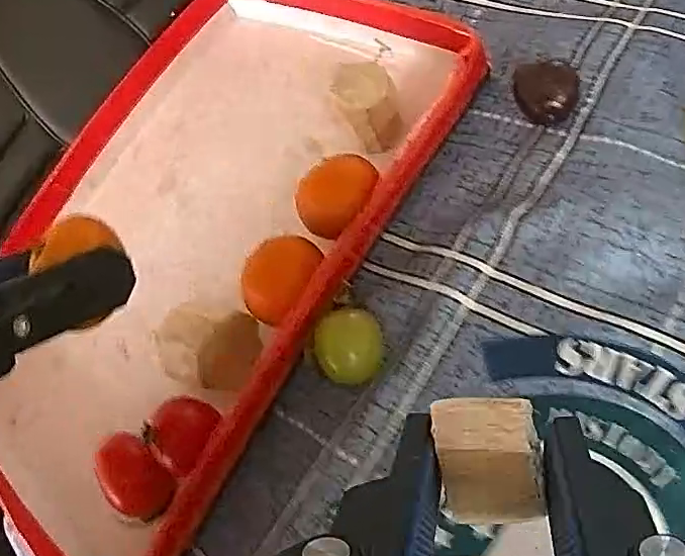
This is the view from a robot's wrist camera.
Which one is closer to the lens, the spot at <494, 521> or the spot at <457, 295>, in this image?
spot at <494, 521>
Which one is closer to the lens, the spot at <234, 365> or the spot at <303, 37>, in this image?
spot at <234, 365>
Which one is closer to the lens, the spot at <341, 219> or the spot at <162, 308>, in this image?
spot at <341, 219>
